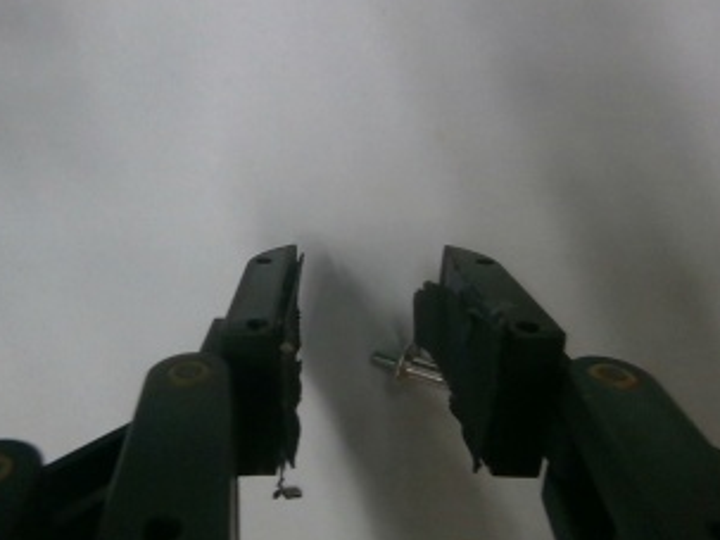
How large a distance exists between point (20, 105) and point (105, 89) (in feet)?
0.07

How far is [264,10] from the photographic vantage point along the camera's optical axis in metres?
0.12

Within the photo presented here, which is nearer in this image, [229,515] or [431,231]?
[229,515]

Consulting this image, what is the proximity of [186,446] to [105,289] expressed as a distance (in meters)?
0.08

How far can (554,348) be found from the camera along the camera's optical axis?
68 mm

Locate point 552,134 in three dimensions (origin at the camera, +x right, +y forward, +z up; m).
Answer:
(0.042, 0.116, 0.030)

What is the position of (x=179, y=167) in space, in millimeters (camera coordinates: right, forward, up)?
(-42, 117, 24)

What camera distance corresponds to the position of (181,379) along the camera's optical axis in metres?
0.07

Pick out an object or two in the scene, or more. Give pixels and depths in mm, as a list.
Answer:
- small screw (405, 362): 115 mm

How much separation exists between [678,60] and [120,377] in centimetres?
14.3

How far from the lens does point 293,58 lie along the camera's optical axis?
11.6cm

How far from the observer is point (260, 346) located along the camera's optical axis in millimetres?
70

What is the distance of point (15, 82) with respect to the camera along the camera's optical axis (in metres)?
0.12

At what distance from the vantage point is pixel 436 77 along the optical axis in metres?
0.12

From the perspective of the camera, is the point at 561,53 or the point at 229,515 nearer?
the point at 229,515

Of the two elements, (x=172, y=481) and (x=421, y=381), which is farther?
(x=421, y=381)

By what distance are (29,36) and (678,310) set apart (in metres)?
0.16

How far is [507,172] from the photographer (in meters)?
0.12
